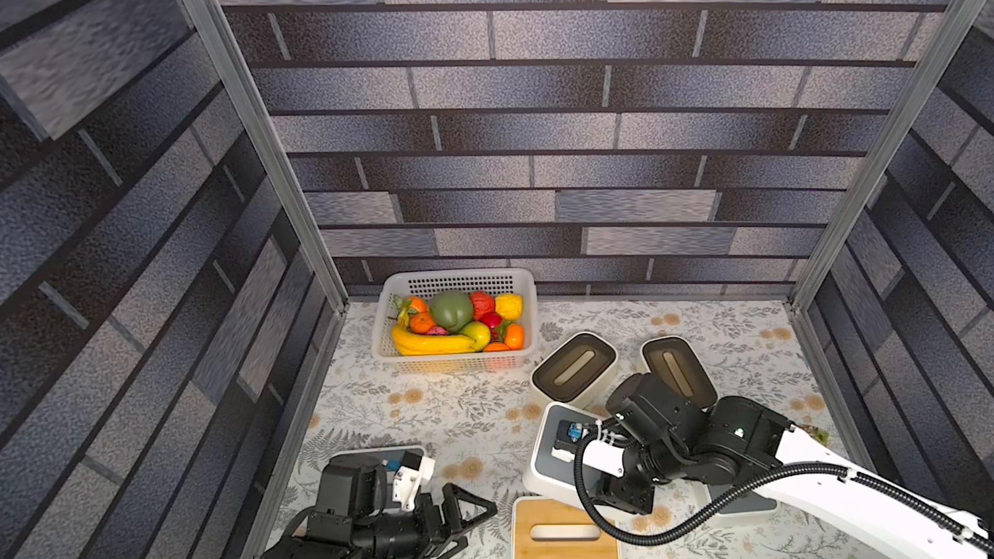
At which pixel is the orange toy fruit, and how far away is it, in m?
(514, 335), 1.085 m
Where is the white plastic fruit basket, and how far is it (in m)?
(428, 319), 1.100 m
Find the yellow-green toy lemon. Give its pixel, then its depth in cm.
(478, 330), 106.1 cm
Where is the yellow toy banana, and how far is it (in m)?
(407, 344), 1.020 m
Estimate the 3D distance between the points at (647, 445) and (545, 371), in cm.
51.8
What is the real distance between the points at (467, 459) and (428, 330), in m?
0.31
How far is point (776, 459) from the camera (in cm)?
44.7
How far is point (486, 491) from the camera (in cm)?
91.6
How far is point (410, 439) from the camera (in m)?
0.98
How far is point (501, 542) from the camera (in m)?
0.86
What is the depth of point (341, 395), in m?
1.05
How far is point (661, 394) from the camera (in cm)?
51.0
